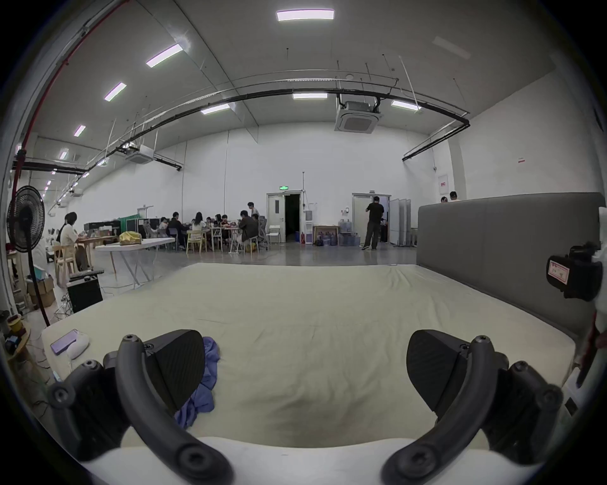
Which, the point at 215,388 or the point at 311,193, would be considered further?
the point at 311,193

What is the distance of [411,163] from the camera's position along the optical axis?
22.082 ft

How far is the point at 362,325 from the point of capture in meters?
0.560

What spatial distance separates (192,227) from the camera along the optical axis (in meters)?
4.636

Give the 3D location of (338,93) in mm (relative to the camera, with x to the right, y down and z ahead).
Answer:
(741, -3245, 2962)

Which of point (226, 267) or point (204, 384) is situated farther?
point (226, 267)

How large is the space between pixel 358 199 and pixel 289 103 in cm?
470.5

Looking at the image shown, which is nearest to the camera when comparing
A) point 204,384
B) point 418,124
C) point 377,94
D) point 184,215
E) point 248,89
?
point 204,384

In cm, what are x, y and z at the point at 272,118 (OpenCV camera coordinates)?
(-128.7, -523.0, 628.9)

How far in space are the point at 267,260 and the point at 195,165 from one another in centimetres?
662.4

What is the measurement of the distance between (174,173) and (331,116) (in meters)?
7.893

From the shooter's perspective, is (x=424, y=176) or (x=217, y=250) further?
(x=424, y=176)

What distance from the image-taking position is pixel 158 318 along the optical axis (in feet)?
1.676

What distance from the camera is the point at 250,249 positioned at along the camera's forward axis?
197.53 inches

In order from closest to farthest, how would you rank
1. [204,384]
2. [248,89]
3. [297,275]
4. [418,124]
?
[204,384]
[297,275]
[248,89]
[418,124]

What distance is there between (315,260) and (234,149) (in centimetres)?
629.6

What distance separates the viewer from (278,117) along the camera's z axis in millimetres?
6256

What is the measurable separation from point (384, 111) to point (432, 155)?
3375 mm

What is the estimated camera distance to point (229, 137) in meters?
6.875

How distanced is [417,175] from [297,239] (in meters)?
6.273

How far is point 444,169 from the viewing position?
5.932 metres

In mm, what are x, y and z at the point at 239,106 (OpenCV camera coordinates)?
(-2213, -4746, 4795)

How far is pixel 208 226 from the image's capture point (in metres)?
5.469
